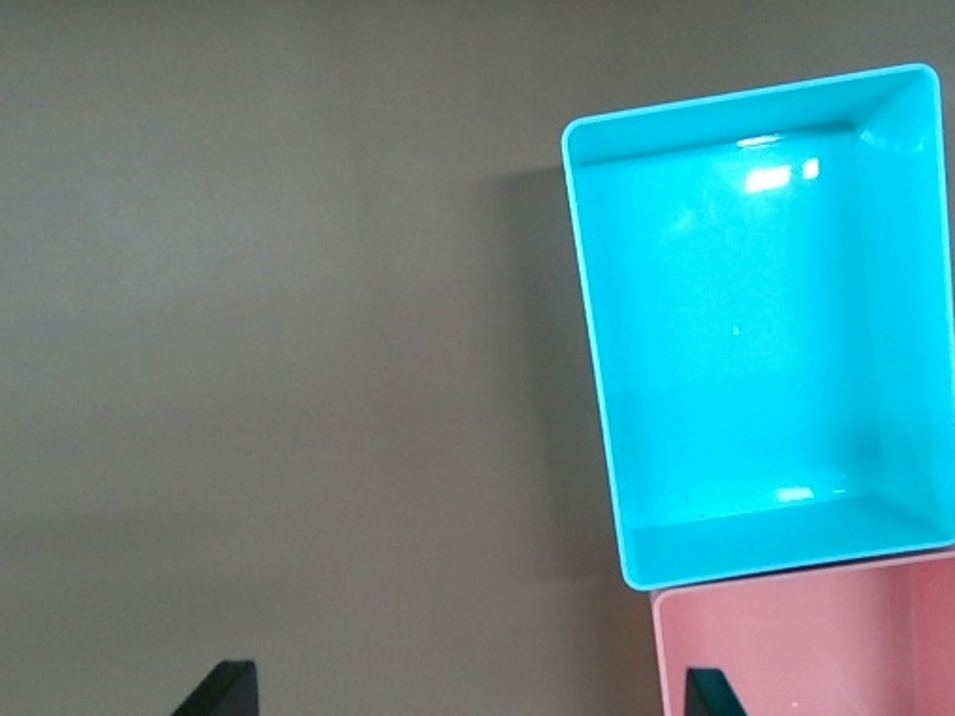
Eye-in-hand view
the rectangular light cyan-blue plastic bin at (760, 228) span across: 0.251 m.
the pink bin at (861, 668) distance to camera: 0.611 m.
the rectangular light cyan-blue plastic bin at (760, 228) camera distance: 0.564 m.
